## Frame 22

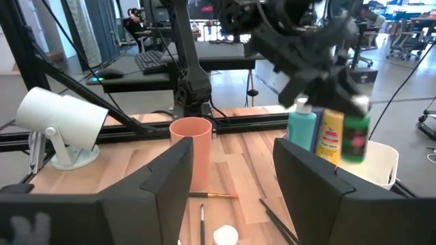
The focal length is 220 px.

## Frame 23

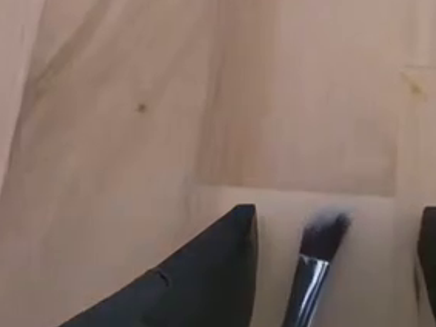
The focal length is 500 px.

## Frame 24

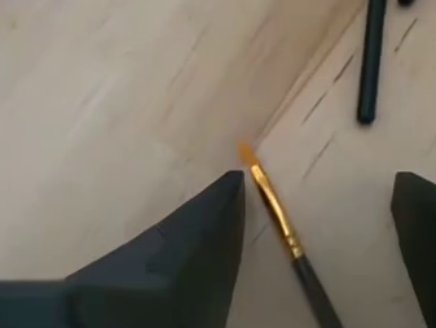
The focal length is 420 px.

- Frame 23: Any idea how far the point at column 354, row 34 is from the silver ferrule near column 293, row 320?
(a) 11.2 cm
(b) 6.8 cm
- (b) 6.8 cm
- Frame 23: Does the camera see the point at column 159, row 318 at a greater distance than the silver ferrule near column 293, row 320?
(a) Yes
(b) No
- (b) No
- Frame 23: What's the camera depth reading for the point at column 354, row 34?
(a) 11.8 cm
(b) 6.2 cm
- (a) 11.8 cm
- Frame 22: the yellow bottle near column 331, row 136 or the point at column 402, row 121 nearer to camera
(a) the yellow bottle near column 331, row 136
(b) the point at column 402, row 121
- (a) the yellow bottle near column 331, row 136
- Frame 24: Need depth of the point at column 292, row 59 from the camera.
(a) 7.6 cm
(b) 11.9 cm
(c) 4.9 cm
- (b) 11.9 cm
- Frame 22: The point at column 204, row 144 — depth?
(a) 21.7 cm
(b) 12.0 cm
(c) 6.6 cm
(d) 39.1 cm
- (d) 39.1 cm
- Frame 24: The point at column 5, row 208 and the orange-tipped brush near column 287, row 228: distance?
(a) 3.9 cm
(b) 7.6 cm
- (b) 7.6 cm
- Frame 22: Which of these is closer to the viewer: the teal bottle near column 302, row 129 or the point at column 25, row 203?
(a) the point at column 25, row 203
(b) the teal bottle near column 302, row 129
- (a) the point at column 25, row 203
